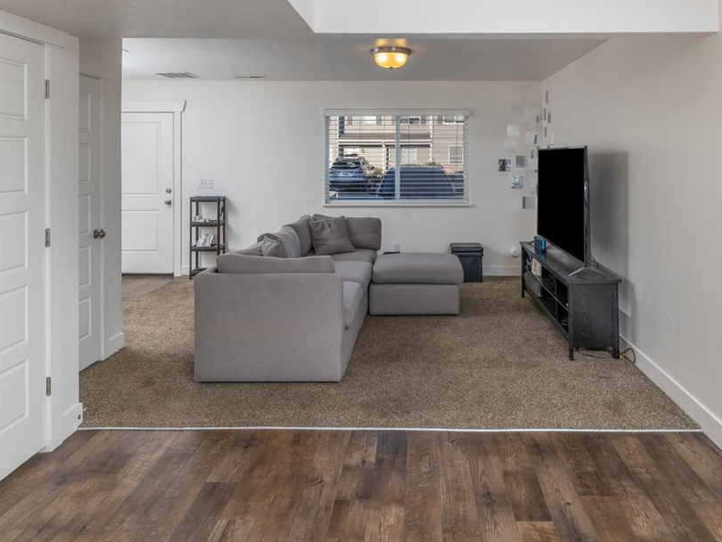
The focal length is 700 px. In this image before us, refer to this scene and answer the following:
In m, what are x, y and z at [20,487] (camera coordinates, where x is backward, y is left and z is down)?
(-2.86, 1.38, 0.88)

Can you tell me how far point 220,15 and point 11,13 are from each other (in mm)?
831

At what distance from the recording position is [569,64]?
256 inches

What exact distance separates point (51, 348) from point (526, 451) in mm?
2230

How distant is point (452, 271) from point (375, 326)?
89cm

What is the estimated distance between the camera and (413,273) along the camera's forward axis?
609 cm

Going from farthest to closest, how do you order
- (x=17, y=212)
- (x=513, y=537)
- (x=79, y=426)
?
(x=79, y=426)
(x=17, y=212)
(x=513, y=537)

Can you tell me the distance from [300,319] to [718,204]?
2303 mm

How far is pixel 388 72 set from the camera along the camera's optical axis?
7.38 metres

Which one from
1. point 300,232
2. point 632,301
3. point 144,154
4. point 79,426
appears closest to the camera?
point 79,426

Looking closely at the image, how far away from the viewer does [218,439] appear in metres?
3.36

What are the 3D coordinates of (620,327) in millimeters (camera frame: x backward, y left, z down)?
(-5017, -1875, 408)

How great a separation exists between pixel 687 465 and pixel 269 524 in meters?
1.82

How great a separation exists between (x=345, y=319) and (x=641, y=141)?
2.19m

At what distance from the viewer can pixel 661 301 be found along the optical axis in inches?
162

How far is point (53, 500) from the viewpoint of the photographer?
275cm

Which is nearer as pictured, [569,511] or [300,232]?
[569,511]

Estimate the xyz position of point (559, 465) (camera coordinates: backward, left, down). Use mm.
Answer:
(-3035, -865, 845)

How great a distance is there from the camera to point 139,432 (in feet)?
11.4

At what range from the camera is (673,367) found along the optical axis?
391 centimetres

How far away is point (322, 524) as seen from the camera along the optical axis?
2.55 meters

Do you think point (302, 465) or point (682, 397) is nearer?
point (302, 465)
